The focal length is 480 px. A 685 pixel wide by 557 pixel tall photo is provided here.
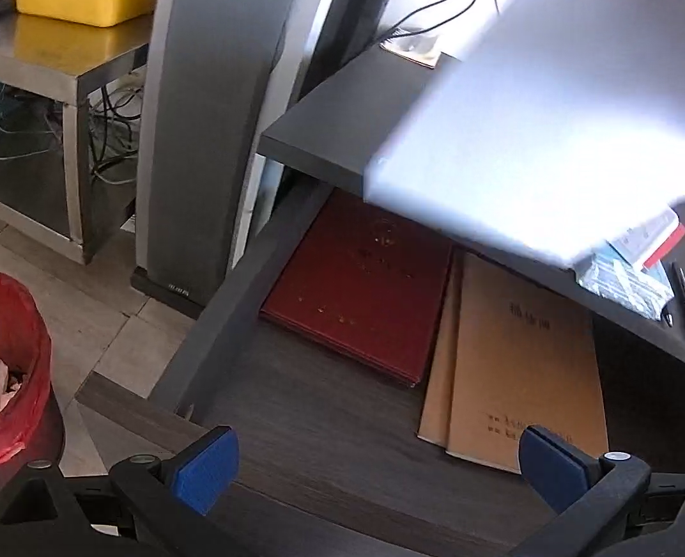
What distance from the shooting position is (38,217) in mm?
704

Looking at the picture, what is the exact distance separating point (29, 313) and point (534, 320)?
2.018 feet

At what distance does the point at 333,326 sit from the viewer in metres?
0.389

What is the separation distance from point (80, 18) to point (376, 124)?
571 millimetres

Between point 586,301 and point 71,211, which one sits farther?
point 71,211

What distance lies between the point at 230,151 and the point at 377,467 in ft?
1.584

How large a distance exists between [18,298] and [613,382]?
0.755 meters

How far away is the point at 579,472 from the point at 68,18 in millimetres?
861

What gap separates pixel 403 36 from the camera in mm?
594

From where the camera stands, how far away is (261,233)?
0.344m

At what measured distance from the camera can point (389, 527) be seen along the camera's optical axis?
0.190 m

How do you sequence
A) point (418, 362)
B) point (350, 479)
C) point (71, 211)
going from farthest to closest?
point (71, 211) → point (418, 362) → point (350, 479)

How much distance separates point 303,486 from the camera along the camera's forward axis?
194 mm

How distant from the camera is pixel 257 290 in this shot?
0.341 m

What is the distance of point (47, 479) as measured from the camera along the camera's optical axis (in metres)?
0.078

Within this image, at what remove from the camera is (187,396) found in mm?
253

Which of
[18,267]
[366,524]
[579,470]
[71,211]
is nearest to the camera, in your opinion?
[579,470]

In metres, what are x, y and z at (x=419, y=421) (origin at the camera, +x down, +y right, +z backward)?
(0.115, 0.061, -0.369)

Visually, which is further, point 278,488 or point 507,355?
point 507,355

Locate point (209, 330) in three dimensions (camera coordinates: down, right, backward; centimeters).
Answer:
(3.0, -8.0, -27.5)

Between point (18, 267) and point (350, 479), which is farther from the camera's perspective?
point (18, 267)

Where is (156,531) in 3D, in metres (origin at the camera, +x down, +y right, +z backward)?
(0.042, -0.033, -0.068)

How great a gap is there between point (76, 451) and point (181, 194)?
449mm
